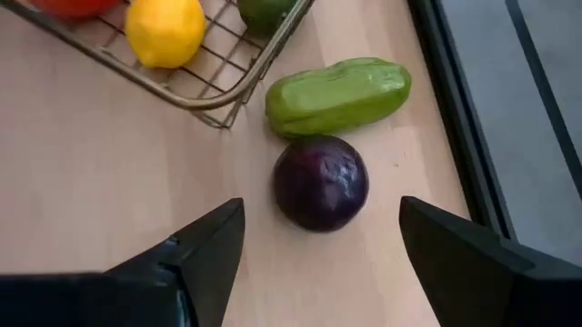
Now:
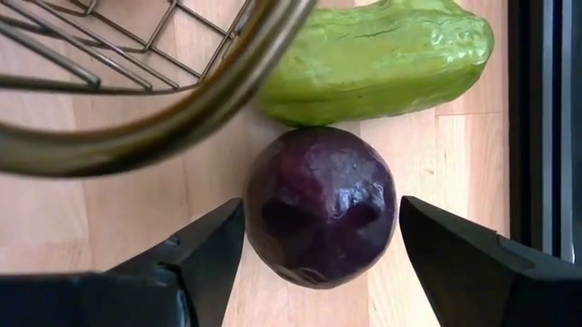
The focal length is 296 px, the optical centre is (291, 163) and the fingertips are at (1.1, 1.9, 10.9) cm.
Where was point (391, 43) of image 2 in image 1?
[345, 82]
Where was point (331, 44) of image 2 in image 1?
[312, 87]
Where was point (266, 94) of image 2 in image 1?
[279, 117]
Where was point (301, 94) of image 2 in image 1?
[298, 114]
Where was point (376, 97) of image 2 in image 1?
[344, 113]
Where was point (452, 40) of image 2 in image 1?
[381, 77]
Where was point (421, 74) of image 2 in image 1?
[367, 97]
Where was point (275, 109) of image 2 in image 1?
[284, 127]
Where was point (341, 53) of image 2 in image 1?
[318, 90]
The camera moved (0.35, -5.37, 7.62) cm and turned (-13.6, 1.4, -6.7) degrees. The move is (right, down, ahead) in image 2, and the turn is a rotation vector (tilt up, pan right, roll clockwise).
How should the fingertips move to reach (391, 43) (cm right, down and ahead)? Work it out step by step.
Same point in image 1: (345, 82)
Lens distortion: small
Corrected for the turn = (345, 82) rotated by (13.6, -1.4, 6.7) degrees = (357, 8)
Shift in y = 8 - 43 = -35 px
Pixels from centre = 8 - 163 = -155 px
Depth = (focal length * move down - pixels from centre * move ahead) / shift = (296 * (-5.37) - (-155) * 7.62) / (-35) = (-1589.52 - (-1181.1)) / (-35) = -408.42 / (-35) = 11.7 cm
Right of the camera = (x - centre x) * depth / focal length = (391 - 291) * 11.7 / 296 = 4.0 cm
Down from the camera = (y - centre y) * depth / focal length = (43 - 163) * 11.7 / 296 = -4.7 cm
From the fingertips = (right, down, depth) - fingertips = (4.0, -4.7, 11.7) - (1.1, 1.9, 10.9) = (2.9, -6.6, 0.8) cm
If I closed now, would that point be between the fingertips? no
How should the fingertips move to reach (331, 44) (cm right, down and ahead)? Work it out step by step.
Same point in image 1: (312, 87)
Lens distortion: small
Corrected for the turn = (312, 87) rotated by (13.6, -1.4, 6.7) degrees = (320, 9)
Shift in y = 9 - 44 = -35 px
Pixels from centre = 9 - 163 = -154 px
Depth = (focal length * move down - pixels from centre * move ahead) / shift = (296 * (-5.37) - (-154) * 7.62) / (-35) = (-1589.52 - (-1173.48)) / (-35) = -416.04 / (-35) = 11.9 cm
Right of the camera = (x - centre x) * depth / focal length = (331 - 291) * 11.9 / 296 = 1.6 cm
Down from the camera = (y - centre y) * depth / focal length = (44 - 163) * 11.9 / 296 = -4.8 cm
From the fingertips = (right, down, depth) - fingertips = (1.6, -4.8, 11.9) - (1.1, 1.9, 10.9) = (0.5, -6.7, 1.0) cm
If I closed now, would that point be between the fingertips? no
